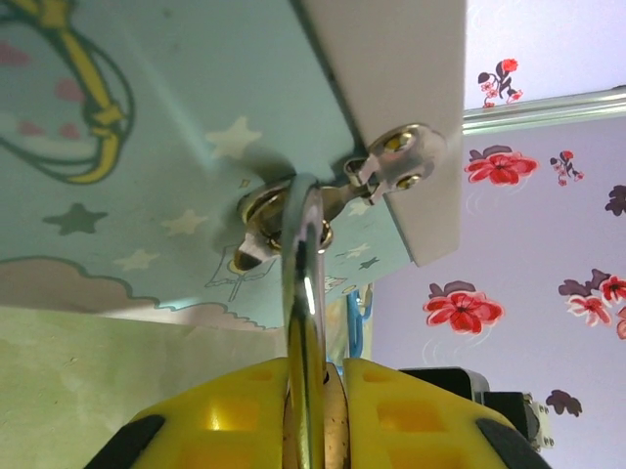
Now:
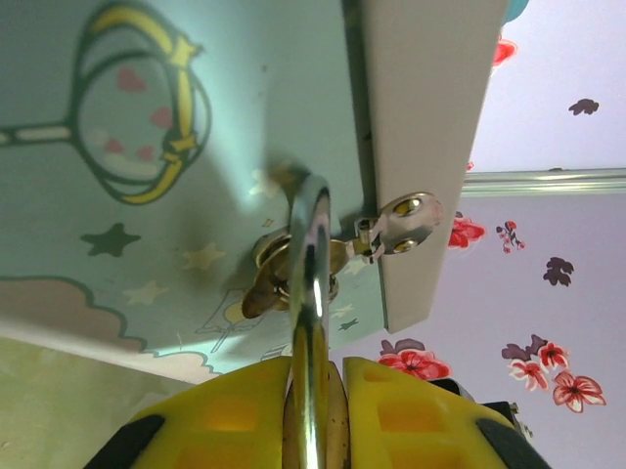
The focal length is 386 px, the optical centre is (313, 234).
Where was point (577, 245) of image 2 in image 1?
out of view
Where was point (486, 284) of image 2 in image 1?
[540, 220]
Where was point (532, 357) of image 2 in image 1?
[593, 292]
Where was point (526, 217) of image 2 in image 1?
[585, 145]
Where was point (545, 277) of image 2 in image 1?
[607, 207]
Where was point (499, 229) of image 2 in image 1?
[553, 160]
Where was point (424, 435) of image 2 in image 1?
on the gripper
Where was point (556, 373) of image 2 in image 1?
[620, 307]
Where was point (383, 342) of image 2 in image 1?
[432, 285]
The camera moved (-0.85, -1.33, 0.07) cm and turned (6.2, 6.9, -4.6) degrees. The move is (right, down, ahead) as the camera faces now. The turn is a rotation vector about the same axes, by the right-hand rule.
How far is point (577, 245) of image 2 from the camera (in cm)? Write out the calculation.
Match in image 1: out of view, so can't triangulate
Depth ≈ 69.0 cm
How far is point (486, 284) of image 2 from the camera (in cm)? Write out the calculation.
Match in image 1: (540, 220)
Lens distortion: small
Without the rotation = (540, 220) rotated by (-6.2, -6.9, 4.6) degrees = (481, 277)
Parallax in y = 277 - 284 = -7 px, too small to triangulate
Depth ≈ 68.4 cm
